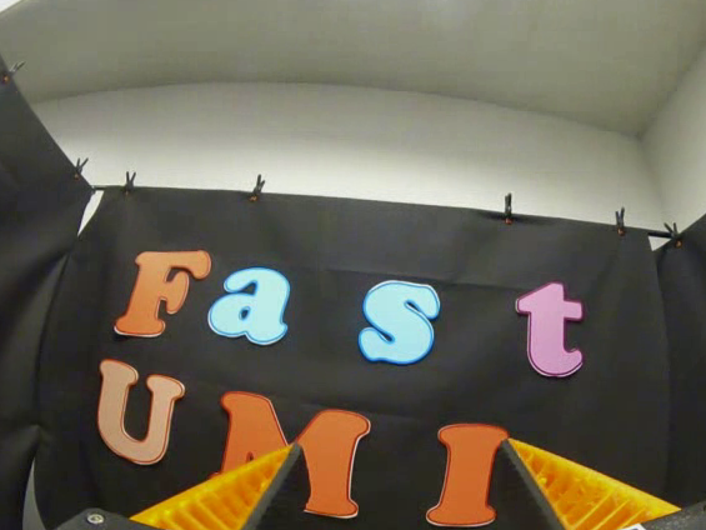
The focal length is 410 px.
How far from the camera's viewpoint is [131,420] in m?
0.799

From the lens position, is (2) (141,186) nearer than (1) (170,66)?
Yes

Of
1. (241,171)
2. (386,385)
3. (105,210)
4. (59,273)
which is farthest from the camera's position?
(241,171)

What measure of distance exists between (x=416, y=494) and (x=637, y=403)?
0.571m

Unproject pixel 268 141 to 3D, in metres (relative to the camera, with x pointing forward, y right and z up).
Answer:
(1.849, -0.426, 0.676)

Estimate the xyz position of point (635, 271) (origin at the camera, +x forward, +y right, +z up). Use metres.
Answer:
(0.891, 0.759, -0.020)

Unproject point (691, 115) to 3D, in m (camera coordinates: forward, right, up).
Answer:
(1.362, 1.707, 0.900)

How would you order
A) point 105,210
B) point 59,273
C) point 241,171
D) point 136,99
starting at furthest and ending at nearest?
point 136,99, point 241,171, point 105,210, point 59,273

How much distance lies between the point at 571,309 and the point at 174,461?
1.029m

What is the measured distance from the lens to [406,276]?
0.936 meters

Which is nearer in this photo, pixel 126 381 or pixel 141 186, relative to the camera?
pixel 126 381

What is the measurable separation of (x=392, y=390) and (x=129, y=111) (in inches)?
92.36

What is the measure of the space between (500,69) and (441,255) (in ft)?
4.896

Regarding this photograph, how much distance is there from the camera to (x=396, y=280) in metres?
0.930

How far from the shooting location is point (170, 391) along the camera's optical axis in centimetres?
82.4

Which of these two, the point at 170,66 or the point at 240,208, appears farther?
the point at 170,66

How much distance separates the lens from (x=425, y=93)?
2.021 meters

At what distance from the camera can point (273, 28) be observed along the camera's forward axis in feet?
5.618

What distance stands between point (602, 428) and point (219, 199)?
4.016 ft

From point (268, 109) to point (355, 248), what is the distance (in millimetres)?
1397

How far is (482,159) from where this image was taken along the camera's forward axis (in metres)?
1.787

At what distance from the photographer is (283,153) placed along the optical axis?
181.2 cm

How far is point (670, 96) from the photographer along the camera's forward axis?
1.534m
